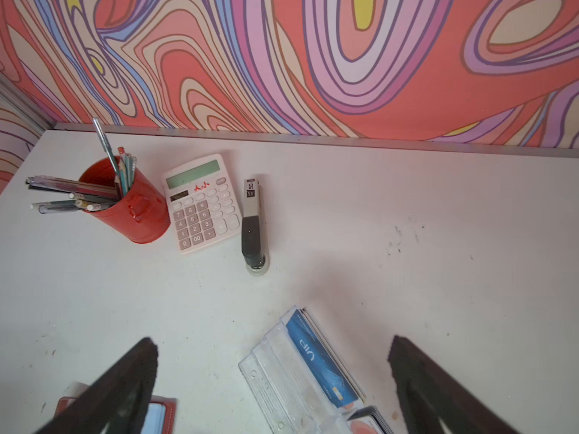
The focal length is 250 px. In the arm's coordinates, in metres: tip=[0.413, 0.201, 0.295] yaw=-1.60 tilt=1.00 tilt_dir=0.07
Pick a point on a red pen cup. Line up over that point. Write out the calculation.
Red pen cup: pixel (138, 216)
Going straight down, the gripper lands at: (296, 361)
Offset right in the picture ≈ -0.227 m
Offset up in the picture ≈ 0.181 m
Picture right, in the arm's axes = (cos(yaw), sin(yaw)) = (cos(-1.60), sin(-1.60)) = (-0.029, -1.000)
Picture up, in the arm's axes = (-sin(yaw), cos(yaw)) = (1.000, -0.029)
Move = offset right × picture right + offset up × picture up = -0.227 × (-0.029, -1.000) + 0.181 × (1.000, -0.029) = (0.188, 0.222) m
New position = tip + move = (0.413, 0.201) + (0.188, 0.222) = (0.601, 0.423) m
Length of the move = √(0.188² + 0.222²) = 0.291 m
Lined up before moving (within 0.02 m)? 0.291 ≥ 0.02, so no
